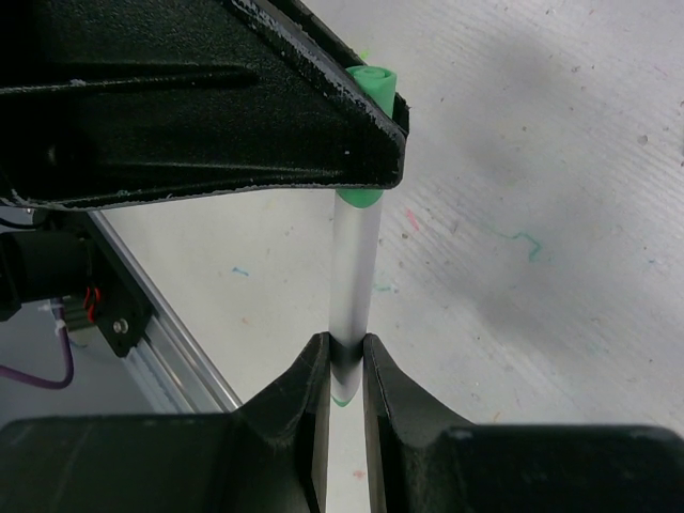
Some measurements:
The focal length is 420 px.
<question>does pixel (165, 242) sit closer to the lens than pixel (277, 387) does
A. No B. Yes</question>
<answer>A.</answer>
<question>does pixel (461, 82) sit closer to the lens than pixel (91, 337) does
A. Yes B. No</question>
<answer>A.</answer>
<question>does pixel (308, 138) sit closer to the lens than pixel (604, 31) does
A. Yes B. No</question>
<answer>A.</answer>
